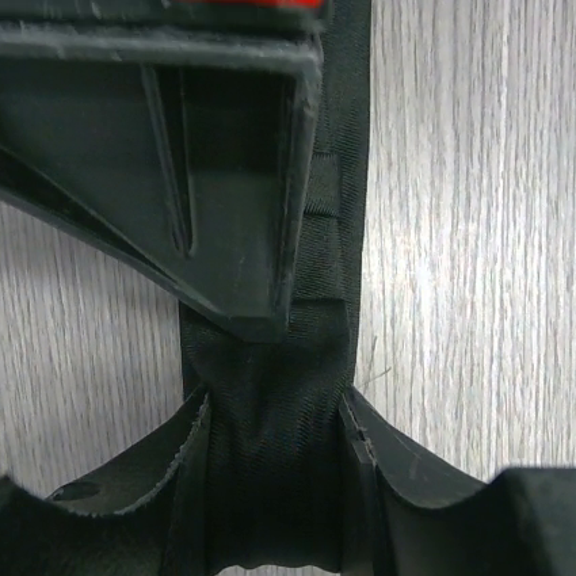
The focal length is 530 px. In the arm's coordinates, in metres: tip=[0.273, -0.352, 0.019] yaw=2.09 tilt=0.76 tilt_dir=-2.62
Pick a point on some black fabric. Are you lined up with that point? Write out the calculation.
Black fabric: pixel (274, 485)
Going straight down, the gripper lands at: (280, 390)
Offset right in the image ~ -0.001 m
Offset up in the image ~ -0.027 m
Image right, in the arm's axes = (cos(yaw), sin(yaw)) = (cos(2.09), sin(2.09)) = (-0.496, 0.868)
Image up, in the arm's axes = (-sin(yaw), cos(yaw)) = (-0.868, -0.496)
Move = offset right * image right + offset up * image up = -0.001 * (-0.496, 0.868) + (-0.027) * (-0.868, -0.496) = (0.024, 0.013) m
New position = tip + move = (0.273, -0.352) + (0.024, 0.013) = (0.297, -0.339) m
Distance to move = sqrt(0.024**2 + 0.013**2) = 0.027 m
Lined up (within 0.02 m)? 0.027 >= 0.02, so no
